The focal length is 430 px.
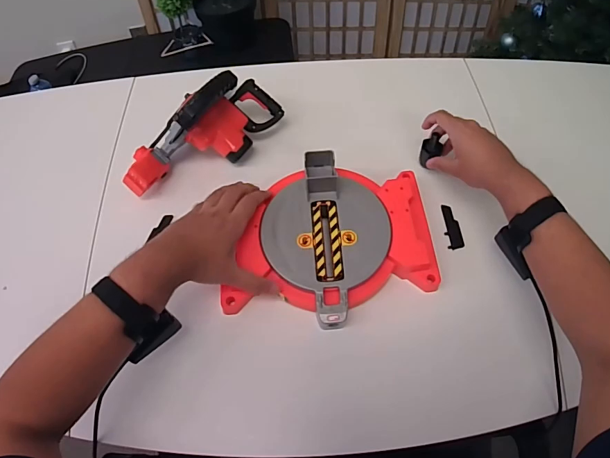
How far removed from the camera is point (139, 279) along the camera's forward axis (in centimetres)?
37.8

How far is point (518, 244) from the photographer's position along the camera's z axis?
0.425m

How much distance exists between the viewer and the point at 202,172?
582 mm

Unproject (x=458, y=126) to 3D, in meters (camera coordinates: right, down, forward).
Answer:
(0.191, -0.121, 0.490)

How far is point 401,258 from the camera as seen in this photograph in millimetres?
478

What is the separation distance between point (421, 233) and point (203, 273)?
0.830 feet

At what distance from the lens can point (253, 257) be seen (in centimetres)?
48.7

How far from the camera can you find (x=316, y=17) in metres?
1.240

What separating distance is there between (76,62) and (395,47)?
42.64 inches

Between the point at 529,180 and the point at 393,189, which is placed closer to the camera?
the point at 529,180

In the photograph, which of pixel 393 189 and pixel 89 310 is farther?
pixel 393 189

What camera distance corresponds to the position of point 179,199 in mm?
565

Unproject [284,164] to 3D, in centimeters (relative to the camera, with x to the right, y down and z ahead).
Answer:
(-2.9, -8.9, 58.6)

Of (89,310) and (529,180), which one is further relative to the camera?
(529,180)

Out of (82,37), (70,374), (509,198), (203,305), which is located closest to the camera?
(70,374)

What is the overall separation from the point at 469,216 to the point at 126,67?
1.060 m

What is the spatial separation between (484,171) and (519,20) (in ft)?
3.128

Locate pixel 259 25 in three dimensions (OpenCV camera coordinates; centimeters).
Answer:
(-13.1, -58.7, 113.0)

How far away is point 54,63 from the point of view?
46.92 inches

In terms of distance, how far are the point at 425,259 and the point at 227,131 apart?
1.000 ft

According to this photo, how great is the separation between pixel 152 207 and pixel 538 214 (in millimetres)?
480

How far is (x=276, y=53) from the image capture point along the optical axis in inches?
46.58

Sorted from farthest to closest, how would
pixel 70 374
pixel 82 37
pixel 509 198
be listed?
pixel 82 37 → pixel 509 198 → pixel 70 374
